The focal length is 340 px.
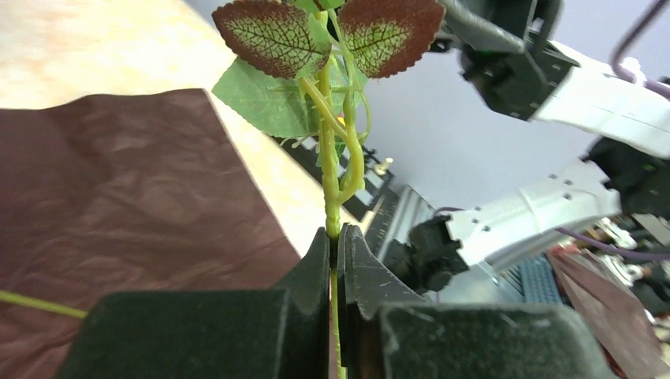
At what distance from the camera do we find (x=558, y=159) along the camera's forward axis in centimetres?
68.0

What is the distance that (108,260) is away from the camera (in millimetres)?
339

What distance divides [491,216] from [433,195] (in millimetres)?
363

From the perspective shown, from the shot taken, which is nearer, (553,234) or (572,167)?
(572,167)

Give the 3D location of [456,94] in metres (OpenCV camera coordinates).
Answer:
(0.232, -0.191, 0.683)

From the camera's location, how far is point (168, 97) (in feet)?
1.601

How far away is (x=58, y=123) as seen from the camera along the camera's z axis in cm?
39.0

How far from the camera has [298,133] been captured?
0.112 metres

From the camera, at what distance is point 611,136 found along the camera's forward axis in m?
0.339

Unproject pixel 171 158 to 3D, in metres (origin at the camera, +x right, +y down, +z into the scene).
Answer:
(-0.223, -0.041, 0.448)

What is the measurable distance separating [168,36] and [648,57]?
2.702 feet

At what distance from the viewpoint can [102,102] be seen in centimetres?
42.0

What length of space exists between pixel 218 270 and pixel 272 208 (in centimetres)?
13.8

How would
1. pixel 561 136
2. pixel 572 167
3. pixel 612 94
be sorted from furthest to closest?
pixel 561 136
pixel 572 167
pixel 612 94

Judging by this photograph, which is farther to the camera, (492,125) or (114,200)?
(492,125)

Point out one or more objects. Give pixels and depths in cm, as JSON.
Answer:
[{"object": "leaves", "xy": [272, 35], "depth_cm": 9.2}, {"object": "thin green stem", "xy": [332, 198], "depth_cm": 12.2}]

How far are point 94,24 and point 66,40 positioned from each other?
7.0 centimetres

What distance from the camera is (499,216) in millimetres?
448
